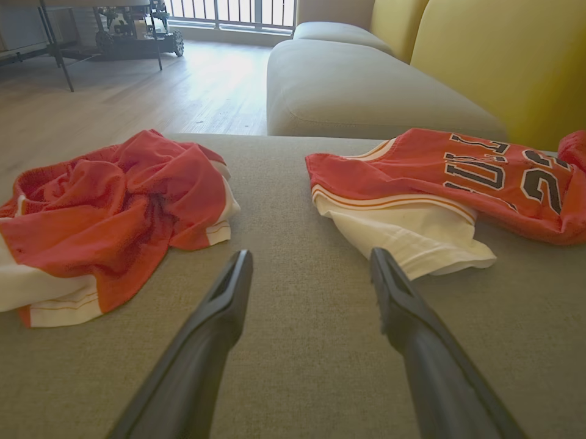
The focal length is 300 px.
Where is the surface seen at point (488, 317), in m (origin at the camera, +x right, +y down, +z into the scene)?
(0.139, 0.070, 0.199)

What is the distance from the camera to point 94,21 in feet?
8.339

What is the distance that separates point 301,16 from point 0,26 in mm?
2055

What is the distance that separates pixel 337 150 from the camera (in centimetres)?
40.4

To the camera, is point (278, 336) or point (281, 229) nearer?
point (278, 336)

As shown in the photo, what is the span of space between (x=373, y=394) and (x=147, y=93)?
2057mm

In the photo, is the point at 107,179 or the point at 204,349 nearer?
the point at 204,349

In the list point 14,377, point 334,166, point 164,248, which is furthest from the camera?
point 334,166

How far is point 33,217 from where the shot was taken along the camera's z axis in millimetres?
223

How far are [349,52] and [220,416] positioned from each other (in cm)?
137.0

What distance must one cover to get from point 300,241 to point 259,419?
0.133 meters

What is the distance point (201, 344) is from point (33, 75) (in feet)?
9.057

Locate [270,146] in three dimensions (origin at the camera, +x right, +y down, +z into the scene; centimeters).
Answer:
(-3.0, -9.9, 41.4)

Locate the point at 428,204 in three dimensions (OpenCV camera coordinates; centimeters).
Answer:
(11.7, -1.3, 25.1)

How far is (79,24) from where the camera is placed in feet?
8.364

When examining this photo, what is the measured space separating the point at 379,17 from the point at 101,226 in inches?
102.06

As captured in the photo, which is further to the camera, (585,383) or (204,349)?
(585,383)

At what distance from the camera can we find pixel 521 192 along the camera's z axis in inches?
10.78

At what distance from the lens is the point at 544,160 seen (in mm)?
288

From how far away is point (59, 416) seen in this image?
0.495 feet

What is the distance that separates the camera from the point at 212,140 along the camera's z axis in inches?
16.96

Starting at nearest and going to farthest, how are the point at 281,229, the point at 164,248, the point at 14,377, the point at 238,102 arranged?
the point at 14,377
the point at 164,248
the point at 281,229
the point at 238,102

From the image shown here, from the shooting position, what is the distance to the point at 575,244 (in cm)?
25.7
